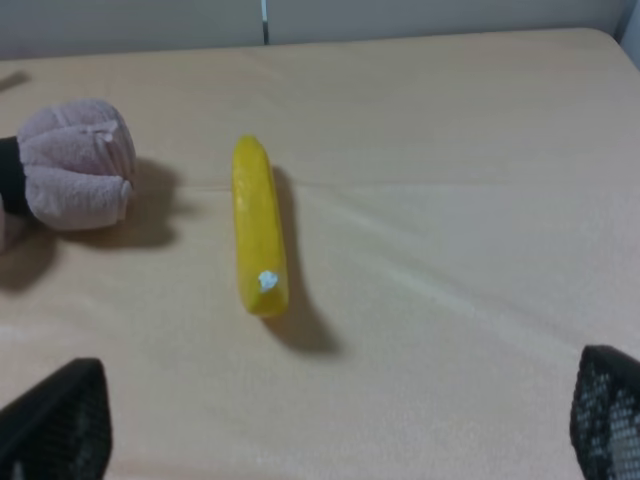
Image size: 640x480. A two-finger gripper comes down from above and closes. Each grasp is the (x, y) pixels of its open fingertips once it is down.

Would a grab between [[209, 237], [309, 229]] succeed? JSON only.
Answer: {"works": true}

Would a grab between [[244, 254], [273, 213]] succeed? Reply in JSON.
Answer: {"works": false, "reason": "too_narrow"}

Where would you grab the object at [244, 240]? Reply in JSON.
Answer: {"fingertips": [[223, 243], [295, 234]]}

